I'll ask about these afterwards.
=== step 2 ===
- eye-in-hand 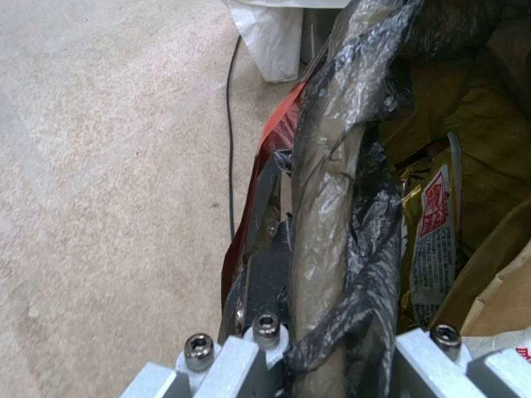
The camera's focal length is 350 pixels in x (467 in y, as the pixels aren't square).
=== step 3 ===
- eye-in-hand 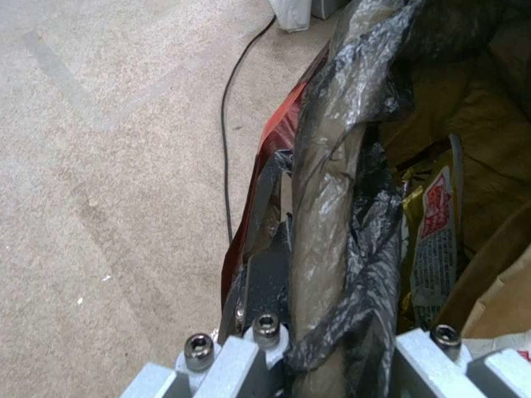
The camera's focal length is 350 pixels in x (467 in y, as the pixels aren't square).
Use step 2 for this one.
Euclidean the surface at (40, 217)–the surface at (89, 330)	20.0 cm
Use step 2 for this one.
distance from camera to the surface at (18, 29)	95.5 cm
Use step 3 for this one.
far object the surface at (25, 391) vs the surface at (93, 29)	the surface at (93, 29)
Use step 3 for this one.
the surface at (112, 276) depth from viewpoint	48.5 cm
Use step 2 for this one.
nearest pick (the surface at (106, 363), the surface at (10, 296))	the surface at (106, 363)
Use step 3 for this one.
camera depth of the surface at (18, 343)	43.8 cm
